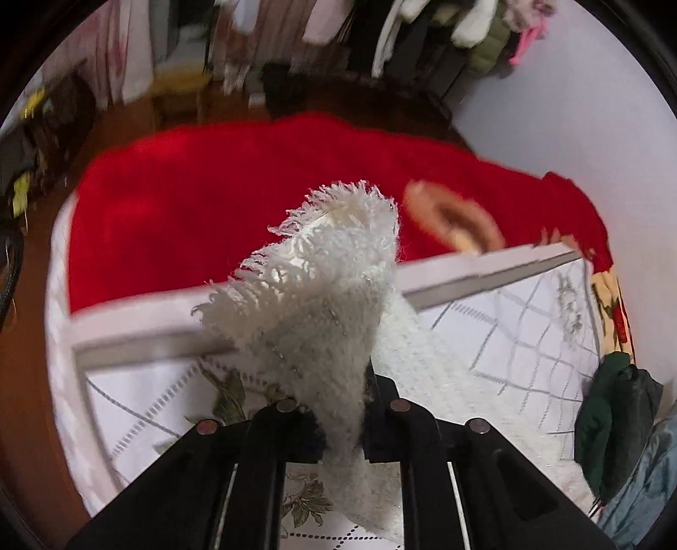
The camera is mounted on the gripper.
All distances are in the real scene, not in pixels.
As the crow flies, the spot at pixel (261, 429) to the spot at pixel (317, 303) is 5.6 centimetres.
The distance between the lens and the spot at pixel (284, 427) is 7.2 centimetres.
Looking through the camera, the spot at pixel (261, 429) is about 6.7 centimetres away.
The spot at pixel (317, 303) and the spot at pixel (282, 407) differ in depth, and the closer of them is the spot at pixel (282, 407).
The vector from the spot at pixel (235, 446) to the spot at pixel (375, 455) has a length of 4.2 centimetres.
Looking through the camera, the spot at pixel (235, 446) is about 6.4 centimetres away.
